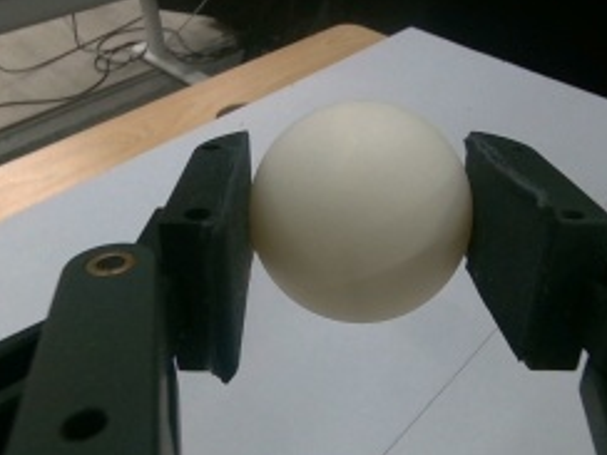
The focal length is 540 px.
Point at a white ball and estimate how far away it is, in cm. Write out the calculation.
Location: (361, 215)
Opposite edges: (252, 212), (471, 212)
Size in pixels = 471 - 252 = 219 px
Actual size ~ 4.3 cm
Distance from the camera = focal length * actual size / size in pixels = 540 * 4.3 / 219 = 10.6 cm
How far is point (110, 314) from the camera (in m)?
0.07
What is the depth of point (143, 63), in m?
2.11
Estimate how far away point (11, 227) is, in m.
0.38
